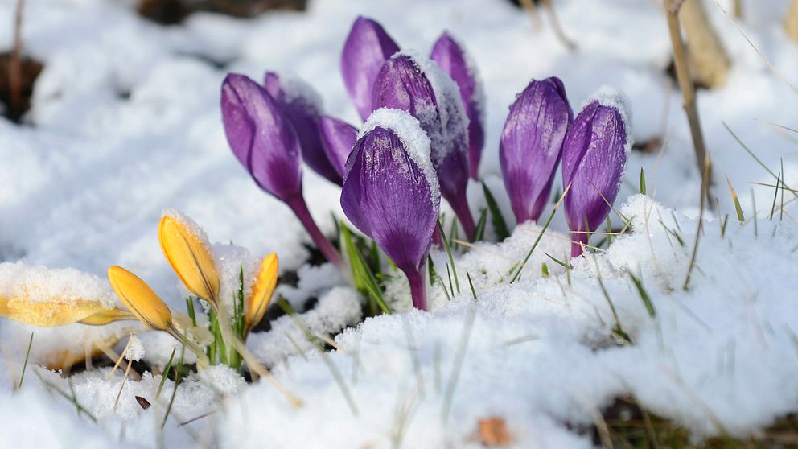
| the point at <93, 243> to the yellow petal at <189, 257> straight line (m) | 0.10 |
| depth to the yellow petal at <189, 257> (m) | 0.32 |
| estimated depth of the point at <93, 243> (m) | 0.40 |
